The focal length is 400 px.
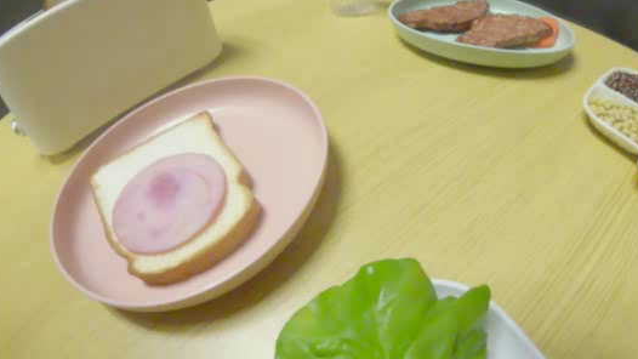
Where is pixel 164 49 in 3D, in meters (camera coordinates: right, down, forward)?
(-0.160, -0.157, 0.361)

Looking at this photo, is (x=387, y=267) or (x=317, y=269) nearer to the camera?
(x=387, y=267)

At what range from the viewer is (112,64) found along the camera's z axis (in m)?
0.332

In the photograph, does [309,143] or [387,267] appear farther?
[309,143]

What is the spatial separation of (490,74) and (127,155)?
0.322 m

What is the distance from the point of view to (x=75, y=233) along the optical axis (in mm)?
250

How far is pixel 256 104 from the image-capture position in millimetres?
314

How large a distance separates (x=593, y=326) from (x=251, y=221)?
210mm

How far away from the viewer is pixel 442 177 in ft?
0.855

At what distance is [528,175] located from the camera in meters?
0.252

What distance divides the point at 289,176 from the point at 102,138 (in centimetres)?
17.4

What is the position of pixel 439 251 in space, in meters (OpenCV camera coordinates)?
(0.069, 0.047, 0.218)

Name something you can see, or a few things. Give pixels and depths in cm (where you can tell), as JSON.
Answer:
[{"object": "green lettuce leaf", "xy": [375, 343]}, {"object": "round counter", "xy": [472, 204], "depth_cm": 24.0}, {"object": "white boxy toaster", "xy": [102, 52]}]

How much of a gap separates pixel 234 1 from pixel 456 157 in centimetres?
56.4

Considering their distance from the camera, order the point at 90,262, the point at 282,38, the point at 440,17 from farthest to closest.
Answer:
the point at 282,38 > the point at 440,17 > the point at 90,262

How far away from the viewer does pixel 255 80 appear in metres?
0.311

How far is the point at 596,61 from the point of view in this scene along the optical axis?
359 mm

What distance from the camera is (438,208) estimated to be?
0.242 metres
